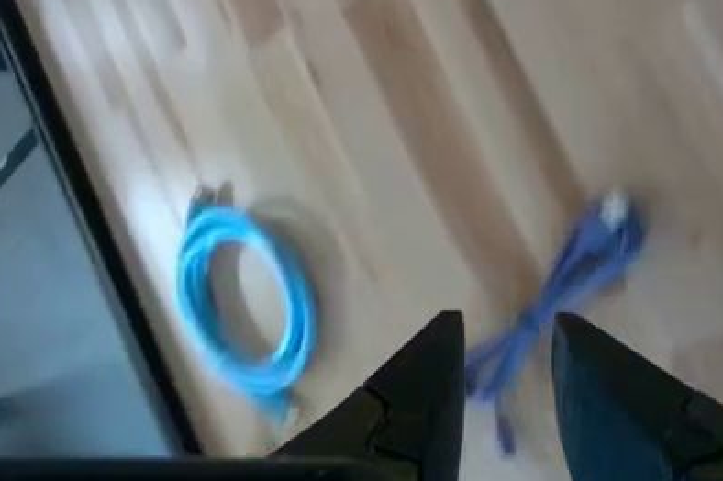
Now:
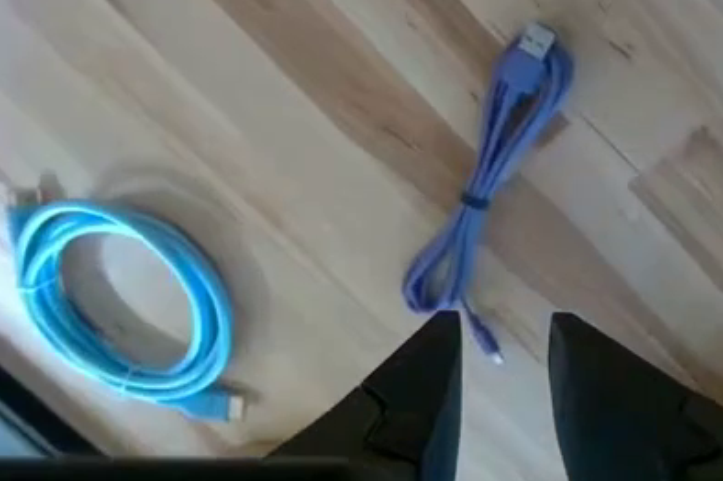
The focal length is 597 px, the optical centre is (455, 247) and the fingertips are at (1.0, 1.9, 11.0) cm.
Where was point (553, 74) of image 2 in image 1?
[621, 244]
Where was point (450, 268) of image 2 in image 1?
[494, 367]
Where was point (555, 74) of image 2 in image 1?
[623, 244]
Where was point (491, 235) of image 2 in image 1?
[537, 354]
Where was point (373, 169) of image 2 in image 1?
[459, 264]
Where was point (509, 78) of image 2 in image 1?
[586, 228]
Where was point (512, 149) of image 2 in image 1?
[575, 291]
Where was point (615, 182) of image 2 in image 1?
[659, 347]
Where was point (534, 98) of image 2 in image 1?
[599, 257]
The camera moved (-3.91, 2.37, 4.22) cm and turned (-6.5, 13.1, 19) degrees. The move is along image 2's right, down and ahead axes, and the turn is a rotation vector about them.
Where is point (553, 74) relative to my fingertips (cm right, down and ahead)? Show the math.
Match in image 1: (621, 244)
Lens distortion: small
Without the rotation = (621, 244) rotated by (6.5, -13.1, -19) degrees = (463, 148)
Parallax in x = 463 - 553 = -90 px
Pixels from centre = 463 - 455 = 8 px
Depth = (focal length * move right - pixels from centre * move ahead) / parallax = (597 * (-3.91) - 8 * 4.22) / (-90) = (-2334.27 - 33.76) / (-90) = -2368.03 / (-90) = 26.3 cm
Right of the camera = (x - centre x) * depth / focal length = (553 - 455) * 26.3 / 597 = 4.3 cm
Down from the camera = (y - centre y) * depth / focal length = (74 - 247) * 26.3 / 597 = -7.6 cm
Offset = (right, down, depth) - fingertips = (4.3, -7.6, 26.3) - (1.0, 1.9, 11.0) = (3.3, -9.5, 15.3) cm
Between the fingers? no
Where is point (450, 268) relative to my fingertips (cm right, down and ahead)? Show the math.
Match in image 1: (494, 367)
Lens distortion: small
Without the rotation = (494, 367) rotated by (6.5, -13.1, -19) degrees = (385, 303)
Parallax in x = 385 - 450 = -65 px
Pixels from centre = 385 - 455 = -70 px
Depth = (focal length * move right - pixels from centre * move ahead) / parallax = (597 * (-3.91) - (-70) * 4.22) / (-65) = (-2334.27 - (-295.4)) / (-65) = -2038.87 / (-65) = 31.4 cm
Right of the camera = (x - centre x) * depth / focal length = (450 - 455) * 31.4 / 597 = -0.3 cm
Down from the camera = (y - centre y) * depth / focal length = (268 - 247) * 31.4 / 597 = 1.1 cm
Offset = (right, down, depth) - fingertips = (-0.3, 1.1, 31.4) - (1.0, 1.9, 11.0) = (-1.3, -0.8, 20.4) cm
Between the fingers? no
